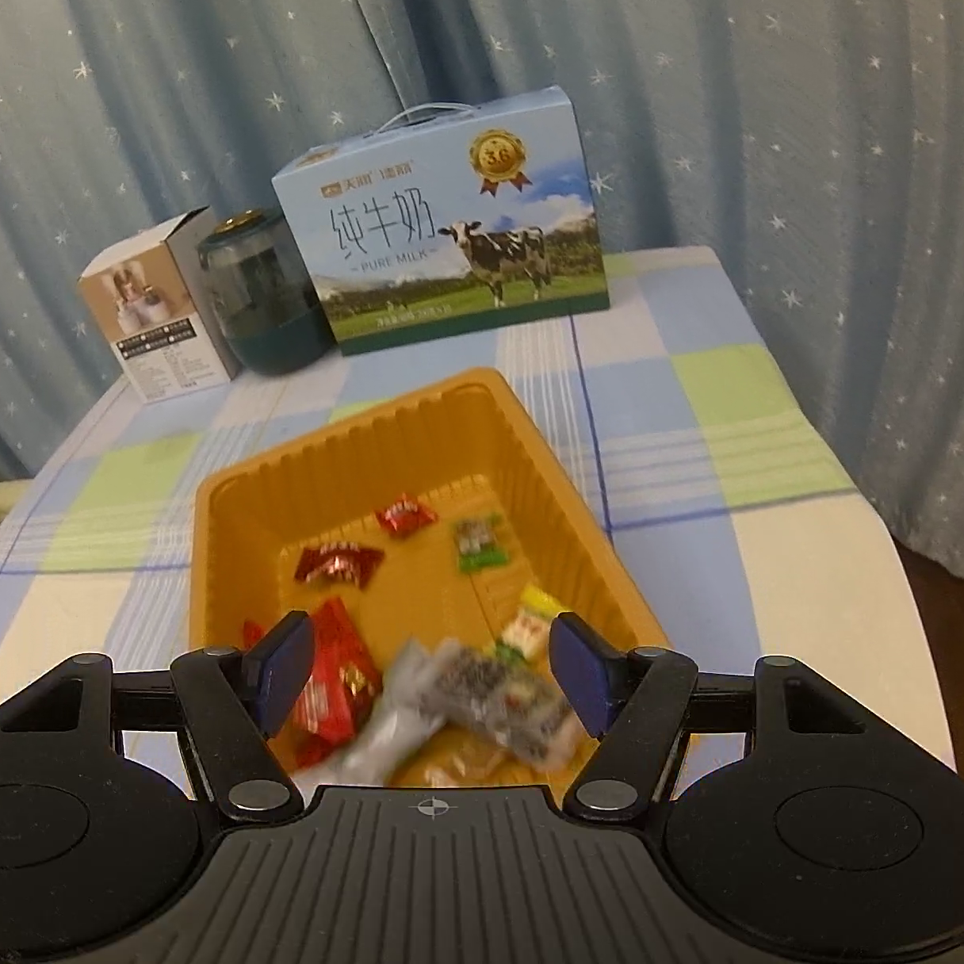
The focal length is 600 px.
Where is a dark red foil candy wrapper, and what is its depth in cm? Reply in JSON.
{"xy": [338, 561], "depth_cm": 36.6}
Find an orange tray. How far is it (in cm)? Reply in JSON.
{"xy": [457, 443], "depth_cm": 39.5}
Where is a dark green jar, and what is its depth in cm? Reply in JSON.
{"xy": [259, 289], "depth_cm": 55.1}
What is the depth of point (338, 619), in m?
0.335
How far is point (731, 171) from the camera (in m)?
0.574
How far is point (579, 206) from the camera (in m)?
0.463
